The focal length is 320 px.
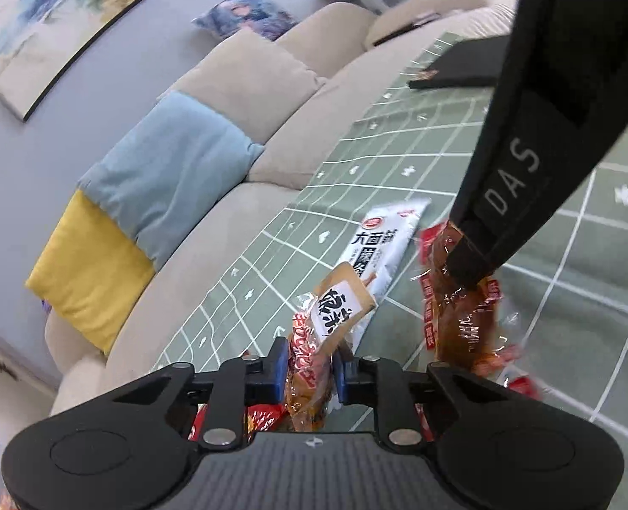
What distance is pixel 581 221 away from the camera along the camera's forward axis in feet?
0.39

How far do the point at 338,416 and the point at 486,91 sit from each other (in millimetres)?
324

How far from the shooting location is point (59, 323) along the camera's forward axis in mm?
885

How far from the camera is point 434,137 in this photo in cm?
27.5

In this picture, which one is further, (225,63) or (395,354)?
(225,63)

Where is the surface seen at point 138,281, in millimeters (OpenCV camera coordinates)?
(-525, 75, 838)

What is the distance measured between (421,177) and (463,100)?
0.420 ft

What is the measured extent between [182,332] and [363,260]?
12.57 inches

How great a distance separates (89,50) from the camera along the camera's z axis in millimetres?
849

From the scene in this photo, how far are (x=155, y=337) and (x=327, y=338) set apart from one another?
1.558 ft

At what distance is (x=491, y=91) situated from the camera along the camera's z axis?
10.03 inches

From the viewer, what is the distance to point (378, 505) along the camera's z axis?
4.0 cm

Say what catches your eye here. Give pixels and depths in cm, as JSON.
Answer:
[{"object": "tan snack packet", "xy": [337, 308], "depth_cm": 13.9}]

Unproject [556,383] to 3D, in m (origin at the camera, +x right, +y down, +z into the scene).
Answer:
(0.096, 0.049, 0.089)

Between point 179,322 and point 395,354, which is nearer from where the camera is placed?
point 395,354

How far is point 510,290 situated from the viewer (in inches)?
5.20

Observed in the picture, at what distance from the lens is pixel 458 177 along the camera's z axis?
21.3 cm

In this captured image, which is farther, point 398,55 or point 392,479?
point 398,55
